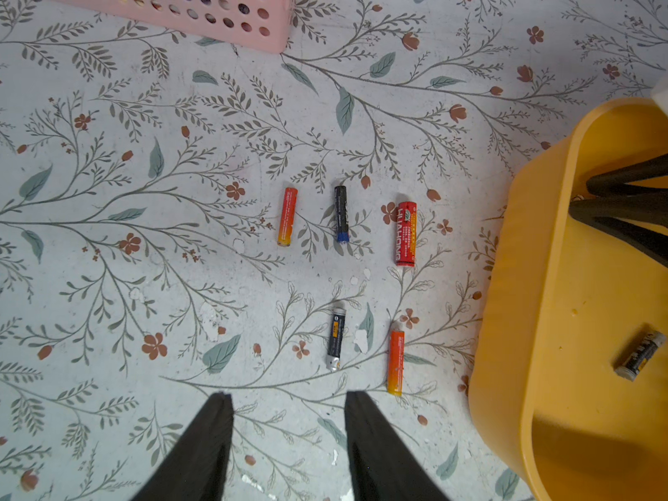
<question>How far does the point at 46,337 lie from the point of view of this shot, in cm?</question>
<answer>Approximately 18.2 centimetres.</answer>
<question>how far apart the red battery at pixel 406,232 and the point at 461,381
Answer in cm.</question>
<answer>Approximately 11.4 centimetres.</answer>
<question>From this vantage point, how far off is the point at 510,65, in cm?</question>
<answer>Approximately 27.3 centimetres.</answer>
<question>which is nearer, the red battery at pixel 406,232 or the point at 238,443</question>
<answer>The point at 238,443.</answer>
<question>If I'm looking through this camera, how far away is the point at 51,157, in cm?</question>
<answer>Approximately 19.8 centimetres.</answer>
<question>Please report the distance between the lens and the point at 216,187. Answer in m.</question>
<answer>Approximately 0.218 metres.</answer>
